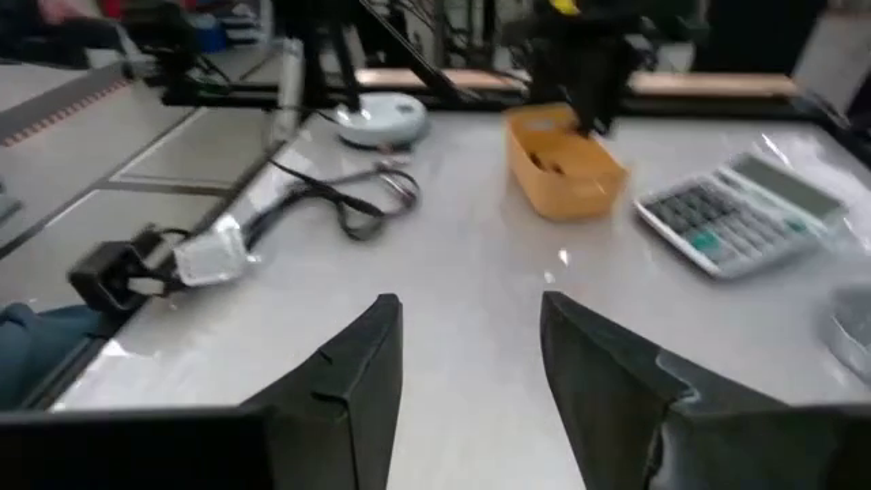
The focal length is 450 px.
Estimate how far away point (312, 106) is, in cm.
70.0
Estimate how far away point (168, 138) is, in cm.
231.0
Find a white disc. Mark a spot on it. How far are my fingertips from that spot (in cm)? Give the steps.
Where the fingertips would meet: pixel (478, 320), depth: about 10.9 cm
White disc: pixel (388, 123), depth: about 58.8 cm
Forward = object depth - fingertip depth = 58.8 - 10.9 = 47.9 cm
Right of the fingertips: about -7.2 cm
Down from the fingertips: about -17.8 cm
Straight-line distance = sqrt(forward^2 + right^2 + down^2) = sqrt(47.9^2 + (-7.2)^2 + (-17.8)^2) = 51.6 cm
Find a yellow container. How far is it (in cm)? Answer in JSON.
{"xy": [569, 176], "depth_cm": 42.0}
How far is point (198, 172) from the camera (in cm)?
200.4
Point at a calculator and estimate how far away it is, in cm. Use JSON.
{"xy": [742, 215], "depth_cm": 42.1}
